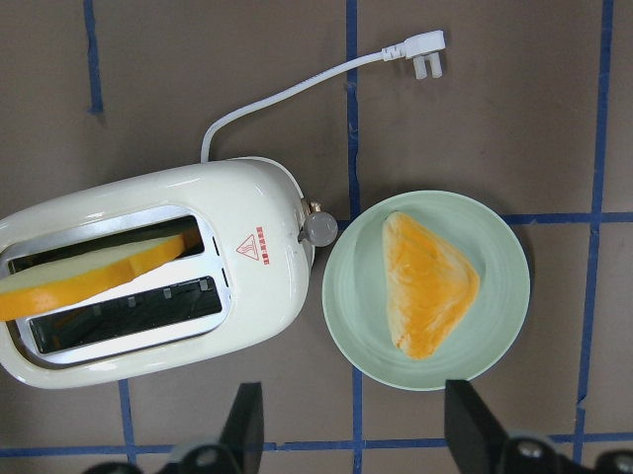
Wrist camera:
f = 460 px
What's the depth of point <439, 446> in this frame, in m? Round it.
0.49 m
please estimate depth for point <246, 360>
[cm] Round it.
47 cm
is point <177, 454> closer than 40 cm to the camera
nope
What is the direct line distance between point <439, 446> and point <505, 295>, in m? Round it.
0.18 m
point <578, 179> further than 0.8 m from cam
nope
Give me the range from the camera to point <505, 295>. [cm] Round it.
44 cm
